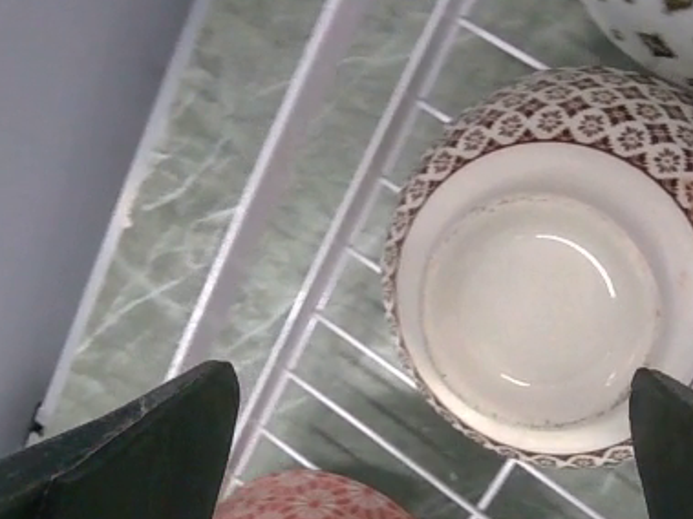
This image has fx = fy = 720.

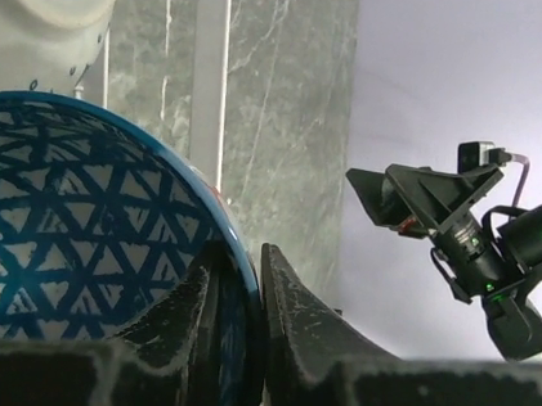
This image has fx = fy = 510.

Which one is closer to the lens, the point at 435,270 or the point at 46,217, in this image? The point at 46,217
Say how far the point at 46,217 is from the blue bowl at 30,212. 0.6 cm
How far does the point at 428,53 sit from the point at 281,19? 44.7 cm
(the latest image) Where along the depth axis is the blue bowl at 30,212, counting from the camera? 16.6 cm
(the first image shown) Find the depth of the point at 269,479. 26.4 cm
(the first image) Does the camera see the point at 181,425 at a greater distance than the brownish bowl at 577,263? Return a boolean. False
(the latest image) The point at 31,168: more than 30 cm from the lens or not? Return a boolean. False
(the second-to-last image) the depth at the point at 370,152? 26.2 cm
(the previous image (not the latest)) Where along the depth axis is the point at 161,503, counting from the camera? 11.2 cm
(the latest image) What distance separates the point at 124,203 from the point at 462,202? 45.2 cm
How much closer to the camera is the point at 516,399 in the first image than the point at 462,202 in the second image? 36.9 cm
